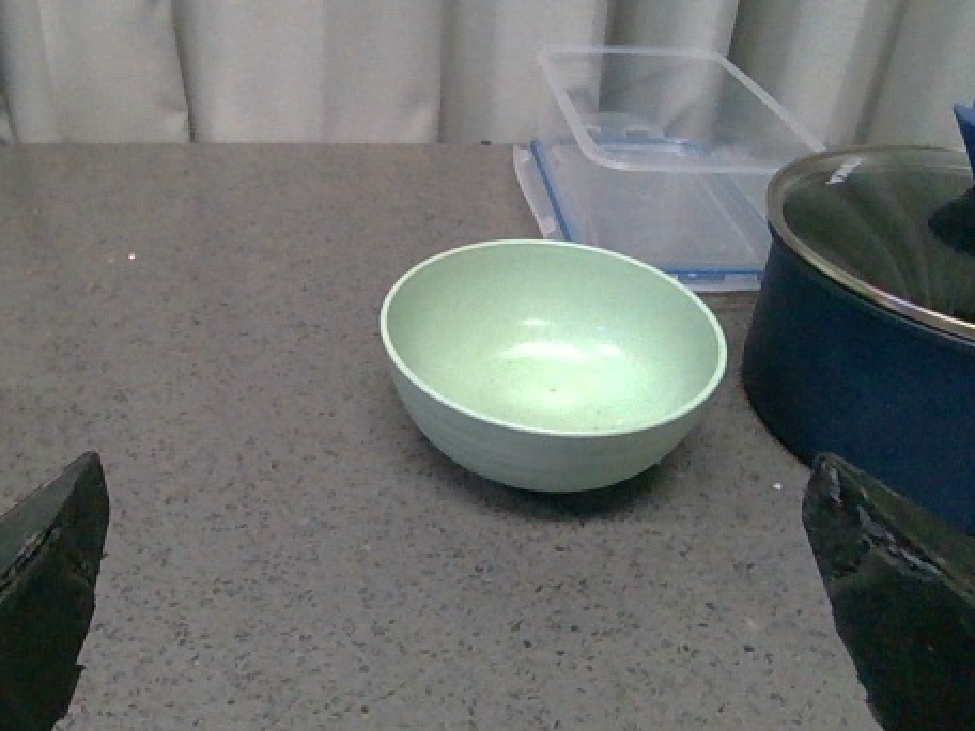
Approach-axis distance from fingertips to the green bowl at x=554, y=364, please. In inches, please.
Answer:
about 10 in
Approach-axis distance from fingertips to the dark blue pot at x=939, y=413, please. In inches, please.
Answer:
about 7 in
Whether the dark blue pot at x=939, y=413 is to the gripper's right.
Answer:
yes
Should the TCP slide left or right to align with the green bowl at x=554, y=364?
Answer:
right
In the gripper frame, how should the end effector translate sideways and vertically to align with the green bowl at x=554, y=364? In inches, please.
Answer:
3 in right / 6 in down
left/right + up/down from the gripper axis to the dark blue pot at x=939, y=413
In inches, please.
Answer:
8 in right / 5 in down
